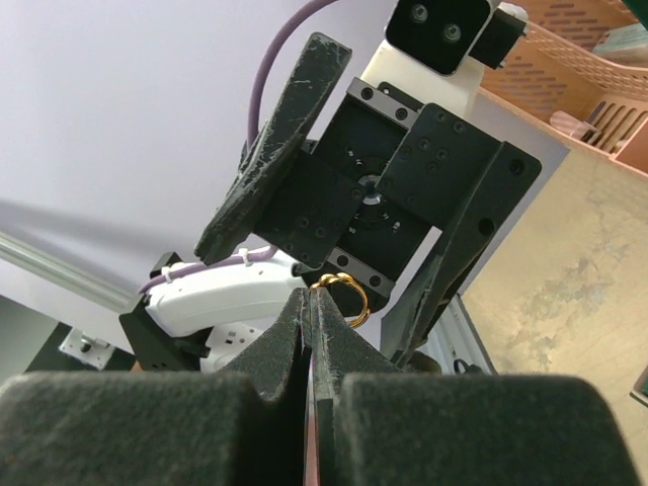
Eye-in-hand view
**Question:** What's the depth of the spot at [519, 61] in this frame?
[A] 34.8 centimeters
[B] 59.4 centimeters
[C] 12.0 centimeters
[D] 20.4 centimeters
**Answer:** [B]

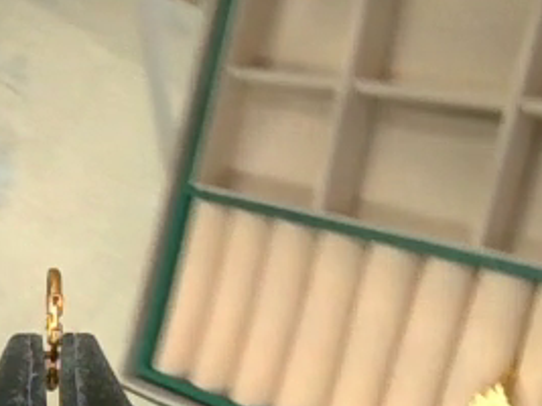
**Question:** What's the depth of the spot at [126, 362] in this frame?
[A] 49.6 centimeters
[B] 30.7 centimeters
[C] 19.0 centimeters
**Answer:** [B]

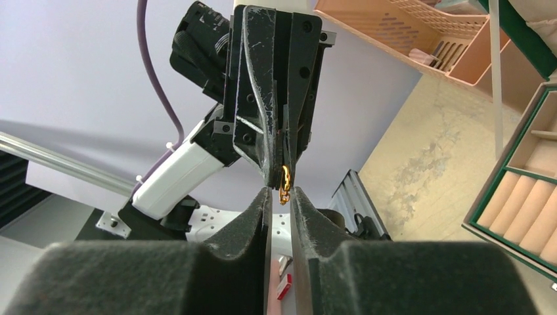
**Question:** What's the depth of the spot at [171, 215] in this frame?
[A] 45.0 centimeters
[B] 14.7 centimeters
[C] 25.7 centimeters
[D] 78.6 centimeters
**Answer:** [A]

